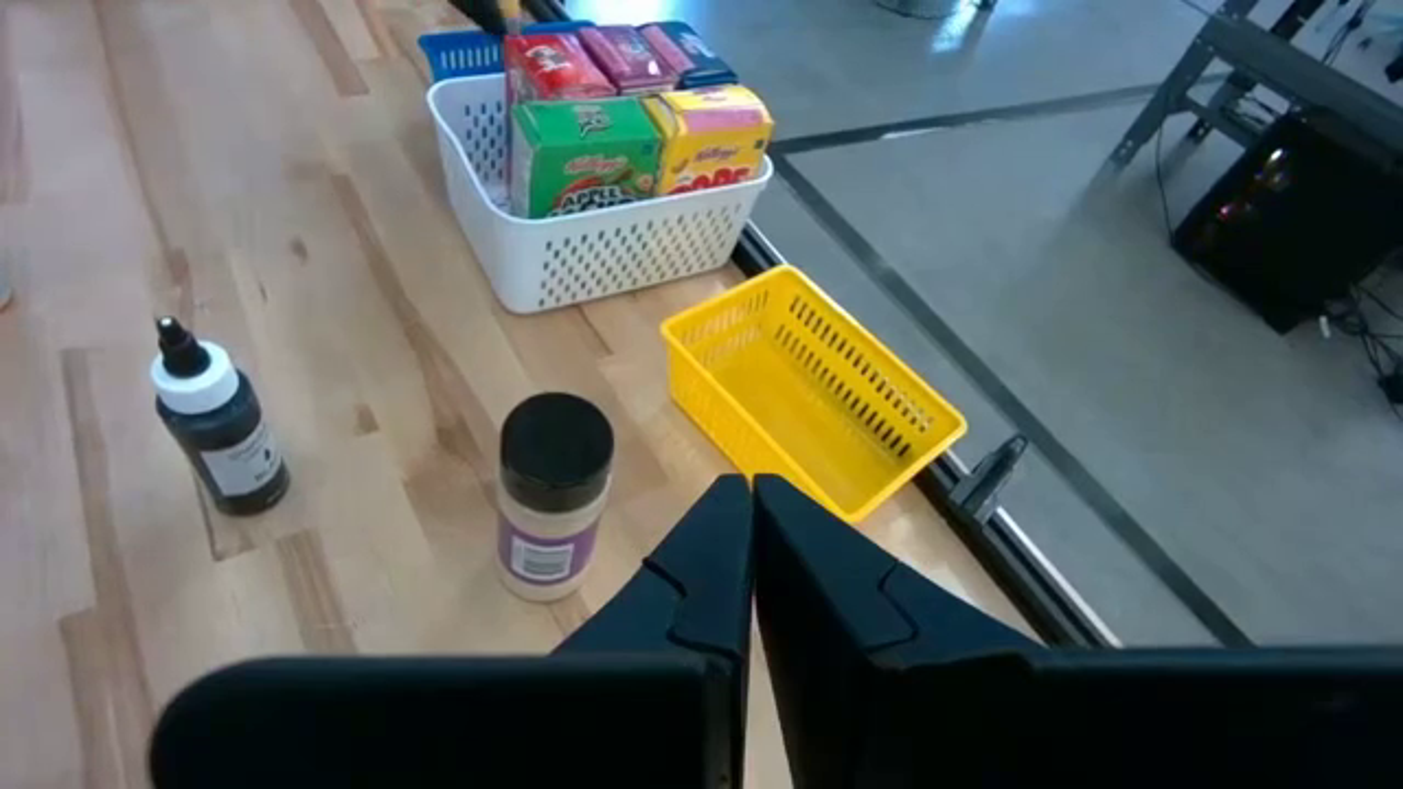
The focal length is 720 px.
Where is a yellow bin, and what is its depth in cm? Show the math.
Location: (820, 415)
Edge pixels: (698, 305), (899, 484)
Size in the image = √((899 - 698)² + (484 - 305)²) = 269 px
Actual size ≈ 16.0 cm
Depth = focal length × actual size / size in the image = 720 × 16.0 / 269 = 42.8 cm
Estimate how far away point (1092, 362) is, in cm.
189.6
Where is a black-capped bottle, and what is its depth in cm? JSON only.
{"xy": [207, 402], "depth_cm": 28.0}
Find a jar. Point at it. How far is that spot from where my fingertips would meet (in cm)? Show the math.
Where the fingertips would meet: pixel (765, 515), depth ≈ 10.9 cm
Jar: pixel (557, 435), depth ≈ 28.1 cm
Forward = object depth - fingertip depth = 28.1 - 10.9 = 17.2 cm
Right of the fingertips ≈ -6.4 cm
Down from the fingertips ≈ -0.2 cm
Distance = √(forward² + right² + down²) = √(17.2² + (-6.4)² + (-0.2)²) = 18.4 cm
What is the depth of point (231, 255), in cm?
43.9
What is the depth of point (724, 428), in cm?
40.3
